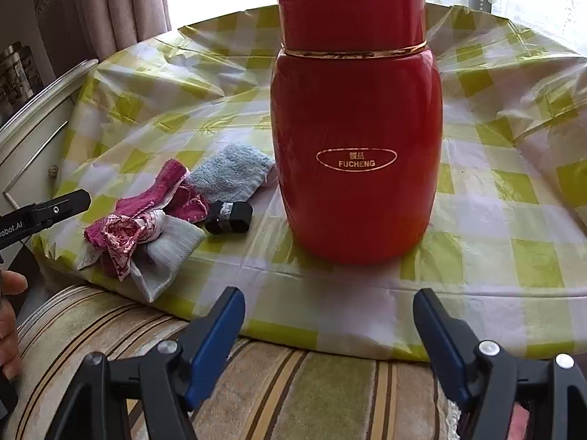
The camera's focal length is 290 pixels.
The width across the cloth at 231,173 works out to 7.9 centimetres.
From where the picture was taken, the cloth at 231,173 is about 29.9 centimetres away.
